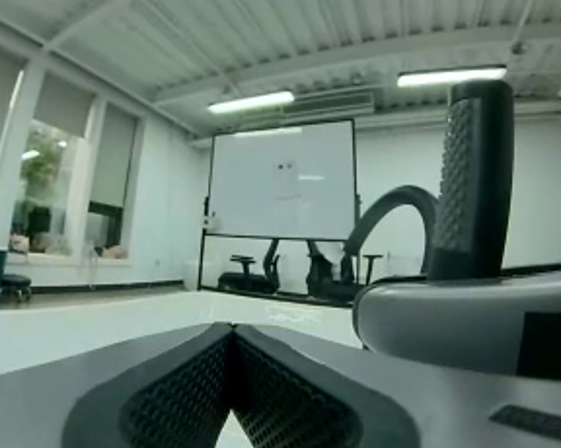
Guess how far the spot at pixel 267,32 is from the lens. Report lengths in metres. Round it. Number only.
2.5
distance camera the spot at pixel 302,271
Report lengths in metres. Round it. Number only.
3.9
Tell me whether the spot at pixel 127,88 is closer to the camera than the spot at pixel 26,28.
No
When you look at this photo, can you tell me which of the two, the spot at pixel 386,36 or the spot at pixel 402,112, is positioned farther away from the camera that took it?
spot at pixel 402,112
Please report the distance between the lens and the spot at pixel 291,230. Report lengths in metres. Round it. Number only.
2.1
How far do you reckon the spot at pixel 402,112 is from the spot at pixel 127,88? Report lengths in metres. Round it. Number only.
3.6
dist the spot at pixel 302,271 to the spot at pixel 386,36? Report lengths in metres. Round it. Number only.
2.9
